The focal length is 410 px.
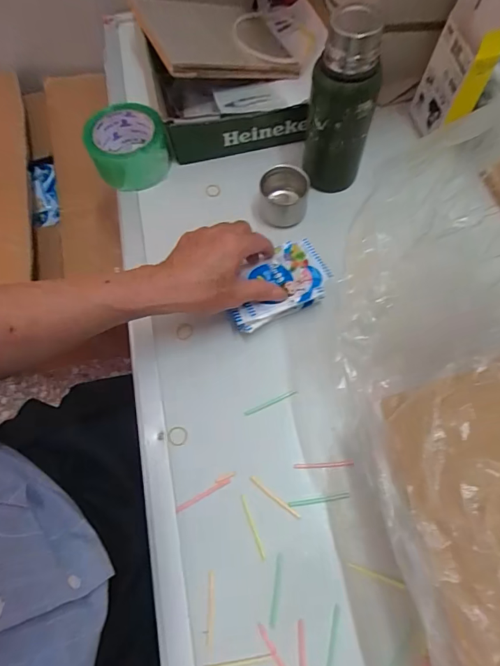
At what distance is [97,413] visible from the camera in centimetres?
53.8

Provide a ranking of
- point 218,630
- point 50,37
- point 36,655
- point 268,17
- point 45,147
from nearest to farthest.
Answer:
1. point 36,655
2. point 218,630
3. point 268,17
4. point 50,37
5. point 45,147

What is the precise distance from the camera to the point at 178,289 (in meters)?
0.392

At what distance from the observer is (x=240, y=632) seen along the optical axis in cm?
37.4

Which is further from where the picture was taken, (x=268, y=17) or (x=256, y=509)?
(x=268, y=17)

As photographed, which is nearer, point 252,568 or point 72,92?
point 252,568

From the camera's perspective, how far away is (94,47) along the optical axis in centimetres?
76.7

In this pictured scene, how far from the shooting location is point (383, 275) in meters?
0.317

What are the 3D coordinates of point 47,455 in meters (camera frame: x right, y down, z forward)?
(-0.236, 0.143, 0.481)

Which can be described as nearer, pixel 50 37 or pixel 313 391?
pixel 313 391

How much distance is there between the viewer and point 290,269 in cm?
48.2

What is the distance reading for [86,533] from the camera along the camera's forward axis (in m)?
0.371

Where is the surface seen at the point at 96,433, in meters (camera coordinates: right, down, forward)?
(-0.190, 0.124, 0.511)

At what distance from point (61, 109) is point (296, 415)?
82.1cm

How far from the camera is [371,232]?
0.305 m

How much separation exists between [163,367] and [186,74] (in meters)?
0.391

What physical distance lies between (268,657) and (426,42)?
72.6 cm

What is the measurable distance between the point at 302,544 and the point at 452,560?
0.554 ft

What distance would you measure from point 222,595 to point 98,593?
0.117 m

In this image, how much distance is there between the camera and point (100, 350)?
94.8 centimetres

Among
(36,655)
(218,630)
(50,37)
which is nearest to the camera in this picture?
(36,655)

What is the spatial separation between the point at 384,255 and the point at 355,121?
22.9cm

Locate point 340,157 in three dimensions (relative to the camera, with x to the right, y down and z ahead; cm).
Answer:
(11.5, -22.4, 52.7)
